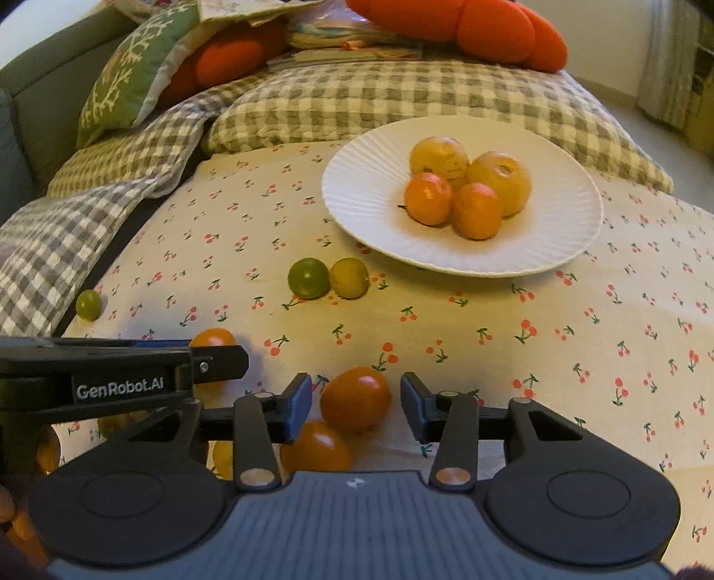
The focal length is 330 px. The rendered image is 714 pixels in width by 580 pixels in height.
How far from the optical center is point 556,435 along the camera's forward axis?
2.72 inches

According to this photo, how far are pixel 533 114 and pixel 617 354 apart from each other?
26.3 centimetres

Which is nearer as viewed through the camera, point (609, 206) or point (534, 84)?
point (609, 206)

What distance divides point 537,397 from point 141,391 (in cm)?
18.7

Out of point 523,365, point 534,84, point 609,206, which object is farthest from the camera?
point 534,84

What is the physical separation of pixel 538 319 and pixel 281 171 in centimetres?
28.7

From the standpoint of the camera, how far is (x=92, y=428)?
18.2cm

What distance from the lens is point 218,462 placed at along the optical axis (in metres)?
0.14

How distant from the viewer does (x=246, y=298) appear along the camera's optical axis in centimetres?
23.5

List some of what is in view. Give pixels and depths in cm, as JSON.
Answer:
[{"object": "orange tomato", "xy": [355, 397], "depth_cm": 15.1}, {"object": "plate", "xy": [358, 200], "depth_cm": 23.2}]

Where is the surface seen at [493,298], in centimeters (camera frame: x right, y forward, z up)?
(9.0, 20.2, 0.3)

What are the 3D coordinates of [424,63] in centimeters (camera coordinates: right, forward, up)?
(9.5, 35.5, 32.4)

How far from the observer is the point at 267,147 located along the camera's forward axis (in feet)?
1.23

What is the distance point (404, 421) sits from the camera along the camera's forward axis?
0.17m

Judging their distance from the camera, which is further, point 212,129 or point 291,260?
point 212,129

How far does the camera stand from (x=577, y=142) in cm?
26.8

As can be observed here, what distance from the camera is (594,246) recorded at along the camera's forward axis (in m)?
0.22

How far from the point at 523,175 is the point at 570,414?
166 millimetres
